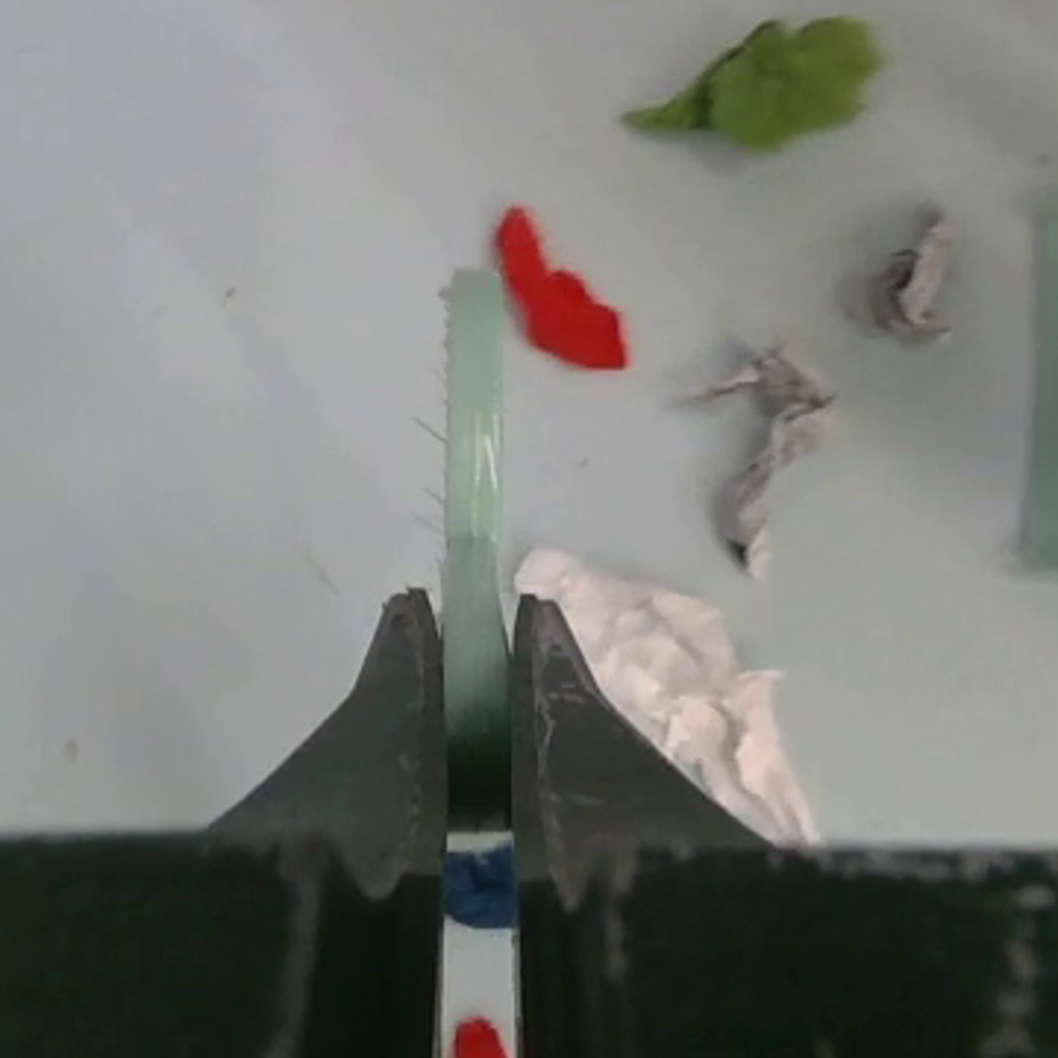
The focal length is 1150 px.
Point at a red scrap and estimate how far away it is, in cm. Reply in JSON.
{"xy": [571, 327], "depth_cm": 47.8}
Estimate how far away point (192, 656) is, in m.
0.500
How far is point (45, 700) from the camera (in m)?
0.513
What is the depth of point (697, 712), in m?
0.441
